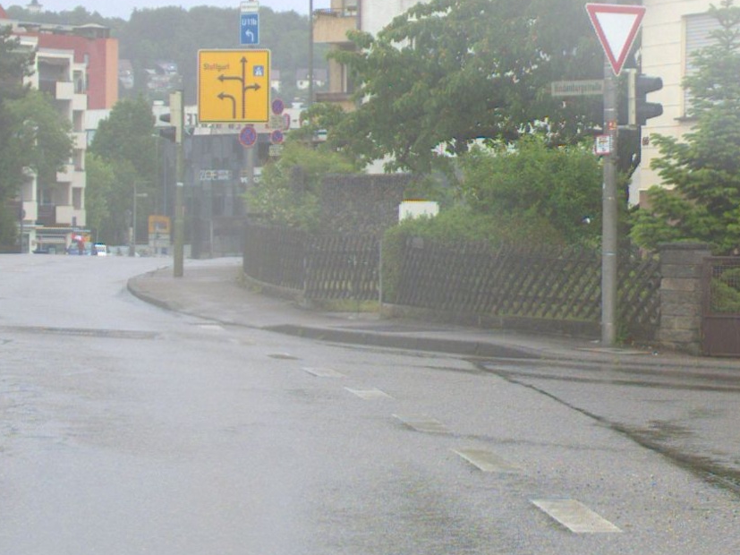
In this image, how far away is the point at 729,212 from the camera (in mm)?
31988

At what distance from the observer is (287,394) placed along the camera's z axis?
75.8 feet

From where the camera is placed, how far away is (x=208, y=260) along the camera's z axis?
5130 cm

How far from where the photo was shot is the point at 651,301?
105 ft

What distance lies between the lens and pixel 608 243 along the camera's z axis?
36496mm

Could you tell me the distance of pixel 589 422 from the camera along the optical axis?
21106mm

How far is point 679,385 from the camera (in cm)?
2573

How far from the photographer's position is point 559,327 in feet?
108

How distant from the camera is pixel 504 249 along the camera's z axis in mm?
33990

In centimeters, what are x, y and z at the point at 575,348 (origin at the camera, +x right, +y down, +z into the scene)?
(206, 71, 3071)

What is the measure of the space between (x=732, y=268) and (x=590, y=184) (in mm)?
5373

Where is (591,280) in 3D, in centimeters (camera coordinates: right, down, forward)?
(236, 4, 3260)

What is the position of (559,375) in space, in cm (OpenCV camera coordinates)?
(167, 86, 2691)
